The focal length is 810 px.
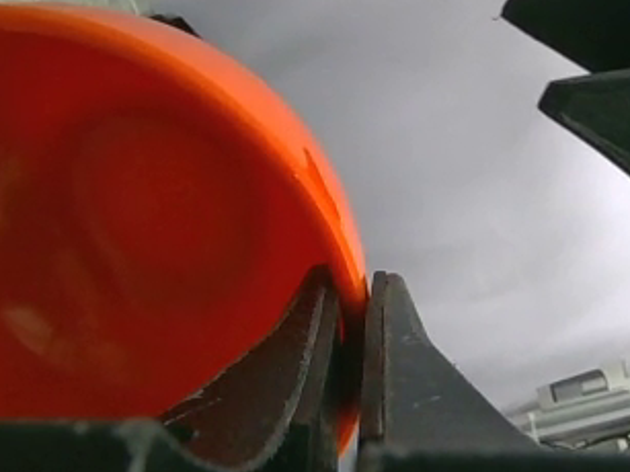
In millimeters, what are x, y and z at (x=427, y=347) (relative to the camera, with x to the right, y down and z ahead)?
(15, 14, 103)

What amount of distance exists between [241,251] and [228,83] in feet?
0.198

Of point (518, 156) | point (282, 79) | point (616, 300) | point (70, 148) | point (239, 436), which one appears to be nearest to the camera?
point (239, 436)

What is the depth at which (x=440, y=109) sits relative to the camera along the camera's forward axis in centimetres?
65.3

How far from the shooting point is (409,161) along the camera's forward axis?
0.685 meters

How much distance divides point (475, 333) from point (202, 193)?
2.244ft

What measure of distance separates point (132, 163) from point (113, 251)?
0.074 ft

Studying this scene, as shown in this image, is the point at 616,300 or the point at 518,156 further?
the point at 616,300

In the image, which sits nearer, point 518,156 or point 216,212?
point 216,212

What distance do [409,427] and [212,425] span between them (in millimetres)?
19

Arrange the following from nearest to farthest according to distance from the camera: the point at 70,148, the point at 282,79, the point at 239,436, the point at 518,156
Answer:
the point at 239,436 < the point at 70,148 < the point at 282,79 < the point at 518,156

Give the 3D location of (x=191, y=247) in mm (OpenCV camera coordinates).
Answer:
(-27, 2, 184)

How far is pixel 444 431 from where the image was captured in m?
0.077

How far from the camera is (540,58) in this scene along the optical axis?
62.6cm

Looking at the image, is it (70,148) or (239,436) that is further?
(70,148)

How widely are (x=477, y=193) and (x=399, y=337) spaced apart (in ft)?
2.035

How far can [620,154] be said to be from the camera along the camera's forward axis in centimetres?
30.0

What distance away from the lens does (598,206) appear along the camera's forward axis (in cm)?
72.4

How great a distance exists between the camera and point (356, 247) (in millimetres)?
133

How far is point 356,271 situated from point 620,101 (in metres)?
0.204

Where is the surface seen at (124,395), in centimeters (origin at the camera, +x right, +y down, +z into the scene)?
(-4.2, 3.5, 18.5)

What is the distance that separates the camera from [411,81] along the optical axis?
63.5 centimetres

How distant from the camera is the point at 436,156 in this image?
0.683 metres
